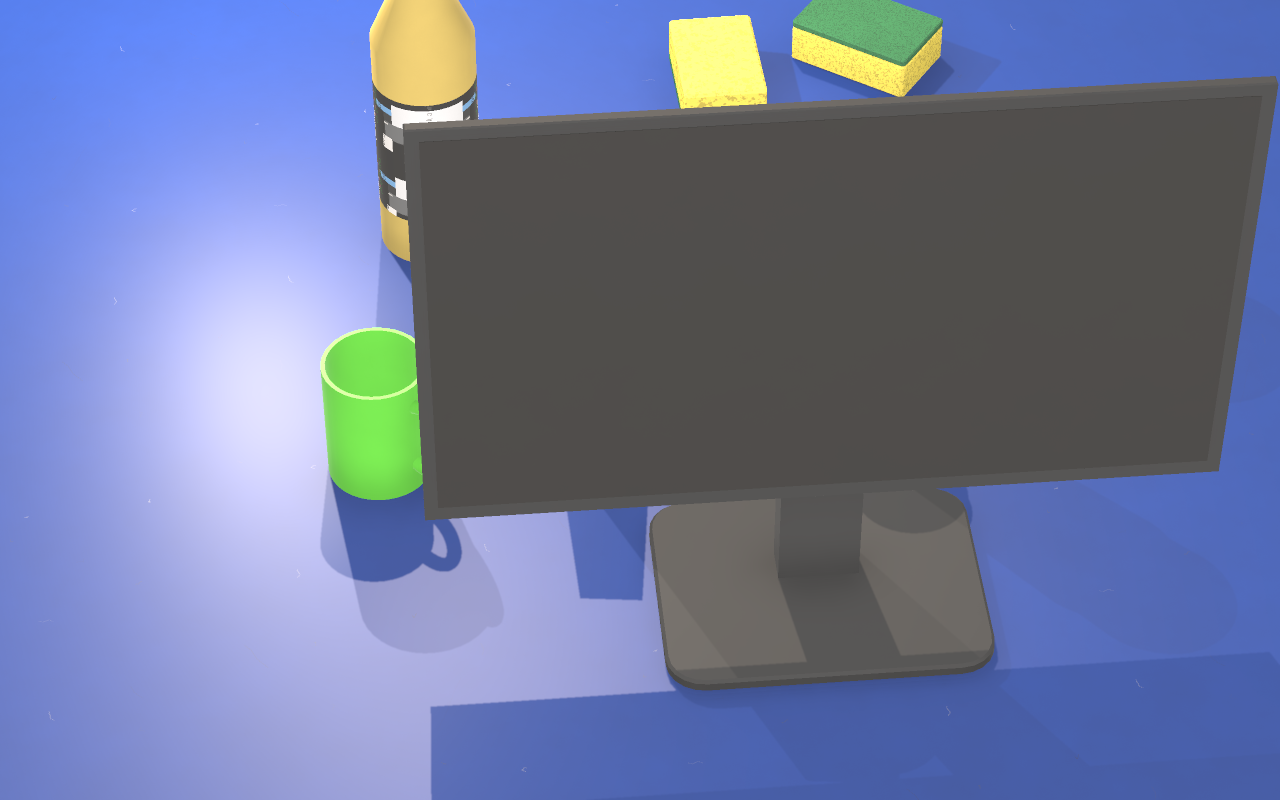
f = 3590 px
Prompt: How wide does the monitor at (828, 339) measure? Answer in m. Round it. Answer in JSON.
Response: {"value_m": 0.5}

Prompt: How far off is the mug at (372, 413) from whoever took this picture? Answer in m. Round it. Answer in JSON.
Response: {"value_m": 2.4}

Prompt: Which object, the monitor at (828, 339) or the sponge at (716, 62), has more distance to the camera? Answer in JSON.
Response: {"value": "sponge"}

